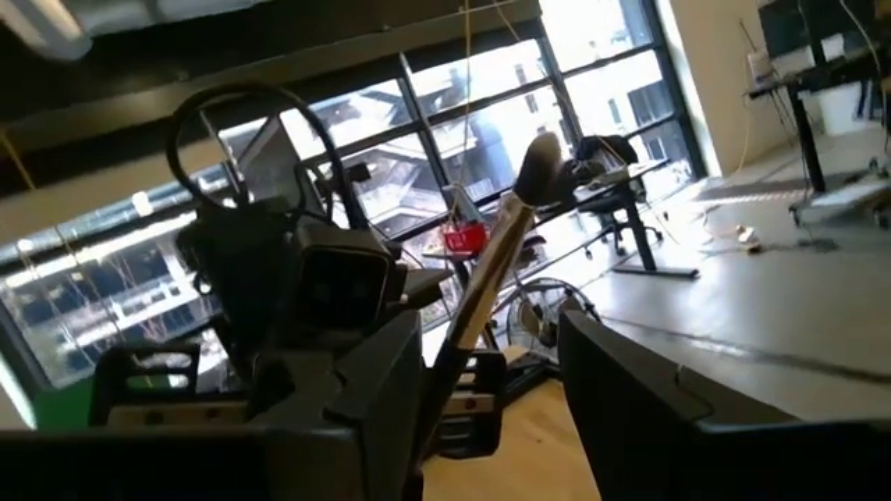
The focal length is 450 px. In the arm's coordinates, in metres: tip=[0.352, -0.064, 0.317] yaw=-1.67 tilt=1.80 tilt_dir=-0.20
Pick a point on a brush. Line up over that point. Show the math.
Brush: at (481, 313)
Spot straight below the gripper: (497, 328)
Offset right in the picture: about -0.003 m
Offset up in the picture: about -0.001 m
Picture right, in the arm's axes = (cos(yaw), sin(yaw)) = (cos(-1.67), sin(-1.67)) = (-0.099, -0.995)
Picture up, in the arm's axes = (-sin(yaw), cos(yaw)) = (0.995, -0.099)
Move = offset right * picture right + offset up * picture up = -0.003 * (-0.099, -0.995) + (-0.001) * (0.995, -0.099) = (-0.001, 0.003) m
Goal = tip + move = (0.352, -0.064) + (-0.001, 0.003) = (0.351, -0.061) m
Distance to move = sqrt((-0.001)^2 + 0.003^2) = 0.003 m
Lined up before moving (within 0.02 m)? 0.003 < 0.02, so yes
